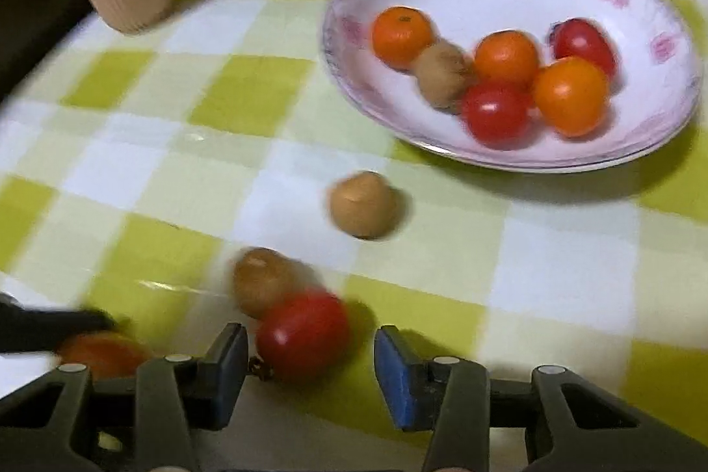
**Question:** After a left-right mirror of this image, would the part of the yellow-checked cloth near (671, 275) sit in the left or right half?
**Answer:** left

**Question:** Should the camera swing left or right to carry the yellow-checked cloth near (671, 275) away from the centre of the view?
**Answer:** left

